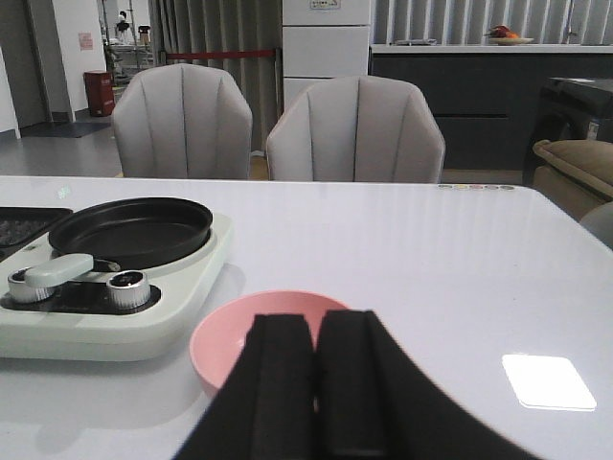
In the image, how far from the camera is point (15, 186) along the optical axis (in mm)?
899

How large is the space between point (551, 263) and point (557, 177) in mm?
1044

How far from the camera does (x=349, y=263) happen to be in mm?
594

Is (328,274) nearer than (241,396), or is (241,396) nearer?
(241,396)

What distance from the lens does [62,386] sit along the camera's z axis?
38.8cm

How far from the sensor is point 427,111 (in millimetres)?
1258

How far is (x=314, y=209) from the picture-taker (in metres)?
0.78

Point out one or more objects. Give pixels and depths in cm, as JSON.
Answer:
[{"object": "pink bowl", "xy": [225, 335], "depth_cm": 37.7}]

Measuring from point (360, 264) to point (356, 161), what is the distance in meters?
0.81

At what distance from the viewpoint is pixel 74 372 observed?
404mm

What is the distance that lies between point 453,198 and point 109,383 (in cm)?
62.7

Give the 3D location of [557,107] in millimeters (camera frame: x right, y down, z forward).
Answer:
(1041, -455, 1951)

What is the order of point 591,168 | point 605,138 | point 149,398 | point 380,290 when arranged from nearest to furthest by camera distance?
point 149,398
point 380,290
point 591,168
point 605,138

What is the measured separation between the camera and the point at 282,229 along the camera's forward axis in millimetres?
697

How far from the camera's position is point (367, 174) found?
4.444 ft

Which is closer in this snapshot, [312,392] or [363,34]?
[312,392]

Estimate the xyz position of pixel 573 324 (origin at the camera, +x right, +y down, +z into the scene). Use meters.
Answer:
(0.265, 0.104, 0.469)

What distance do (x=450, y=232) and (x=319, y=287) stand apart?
253 millimetres
